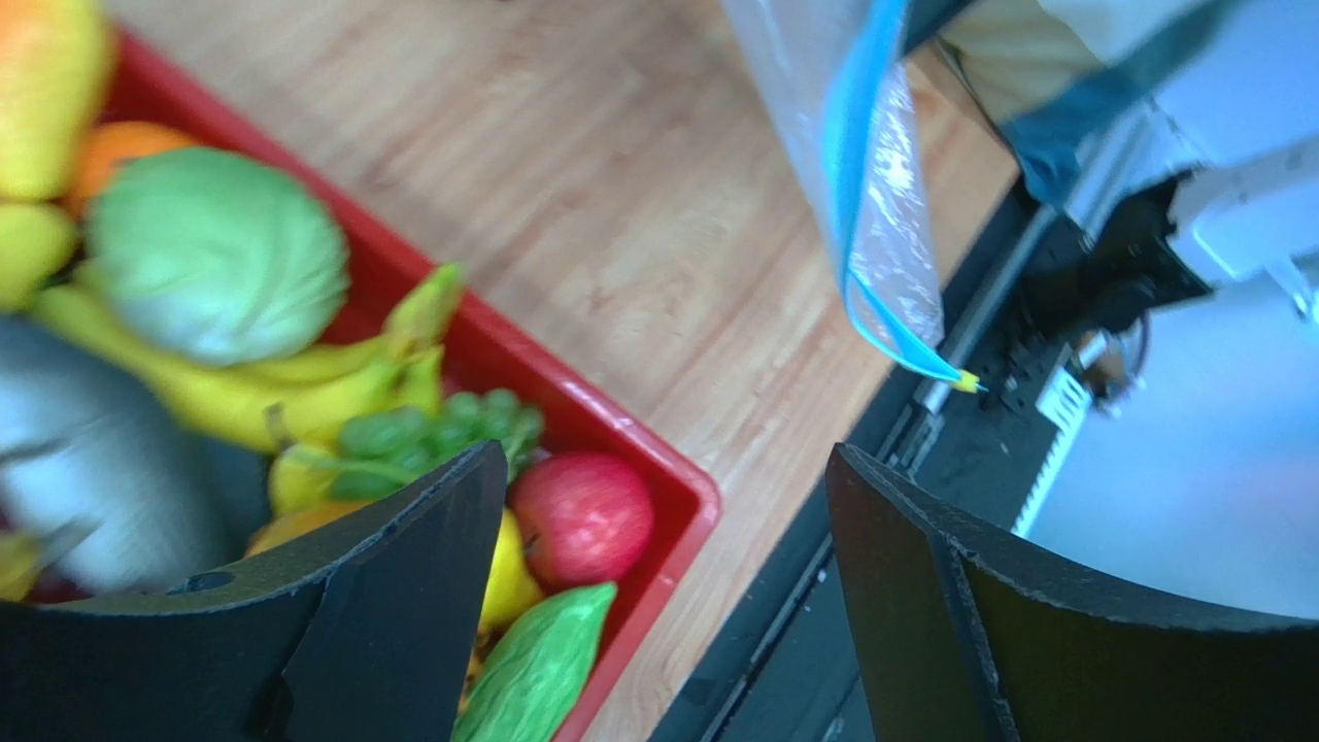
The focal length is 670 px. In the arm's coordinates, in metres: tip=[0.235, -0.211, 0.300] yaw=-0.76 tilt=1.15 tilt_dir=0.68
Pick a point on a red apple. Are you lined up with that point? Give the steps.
Red apple: pixel (579, 501)
Going straight down, the gripper lands at: (552, 513)
Offset right in the image ≈ 0.014 m
Offset up in the image ≈ 0.006 m
Image right, in the arm's axes = (cos(yaw), sin(yaw)) = (cos(-0.76), sin(-0.76)) = (0.725, -0.689)
Image up, in the arm's axes = (-sin(yaw), cos(yaw)) = (0.689, 0.725)
Move = offset right × image right + offset up × image up = 0.014 × (0.725, -0.689) + 0.006 × (0.689, 0.725) = (0.014, -0.005) m
Goal = tip + move = (0.235, -0.211) + (0.014, -0.005) = (0.249, -0.216) m
Distance to move = √(0.014² + (-0.005)²) = 0.015 m
Lined up (within 0.02 m)? 0.015 < 0.02, so yes
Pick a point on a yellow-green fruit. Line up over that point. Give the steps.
Yellow-green fruit: pixel (38, 233)
Going straight down, the gripper lands at: (552, 513)
Offset right in the image ≈ -0.231 m
Offset up in the image ≈ 0.111 m
Image right, in the arm's axes = (cos(yaw), sin(yaw)) = (cos(-0.76), sin(-0.76)) = (0.725, -0.689)
Image up, in the arm's axes = (-sin(yaw), cos(yaw)) = (0.689, 0.725)
Move = offset right × image right + offset up × image up = -0.231 × (0.725, -0.689) + 0.111 × (0.689, 0.725) = (-0.091, 0.240) m
Goal = tip + move = (0.235, -0.211) + (-0.091, 0.240) = (0.144, 0.029) m
Distance to move = √((-0.091)² + 0.240²) = 0.257 m
Lined up before moving (within 0.02 m)? 0.257 ≥ 0.02, so no
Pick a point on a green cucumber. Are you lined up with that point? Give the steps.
Green cucumber: pixel (523, 697)
Going straight down, the gripper lands at: (552, 513)
Offset right in the image ≈ -0.011 m
Offset up in the image ≈ -0.085 m
Image right, in the arm's axes = (cos(yaw), sin(yaw)) = (cos(-0.76), sin(-0.76)) = (0.725, -0.689)
Image up, in the arm's axes = (-sin(yaw), cos(yaw)) = (0.689, 0.725)
Move = offset right × image right + offset up × image up = -0.011 × (0.725, -0.689) + (-0.085) × (0.689, 0.725) = (-0.067, -0.054) m
Goal = tip + move = (0.235, -0.211) + (-0.067, -0.054) = (0.168, -0.265) m
Distance to move = √((-0.067)² + (-0.054)²) = 0.086 m
Lined up (within 0.02 m)? 0.086 ≥ 0.02, so no
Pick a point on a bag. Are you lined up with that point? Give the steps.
Bag: pixel (821, 44)
Going straight down, the gripper lands at: (552, 513)
Offset right in the image ≈ 0.085 m
Offset up in the image ≈ 0.187 m
Image right, in the arm's axes = (cos(yaw), sin(yaw)) = (cos(-0.76), sin(-0.76)) = (0.725, -0.689)
Image up, in the arm's axes = (-sin(yaw), cos(yaw)) = (0.689, 0.725)
Move = offset right × image right + offset up × image up = 0.085 × (0.725, -0.689) + 0.187 × (0.689, 0.725) = (0.190, 0.077) m
Goal = tip + move = (0.235, -0.211) + (0.190, 0.077) = (0.425, -0.134) m
Distance to move = √(0.190² + 0.077²) = 0.205 m
Lined up (within 0.02 m)? 0.205 ≥ 0.02, so no
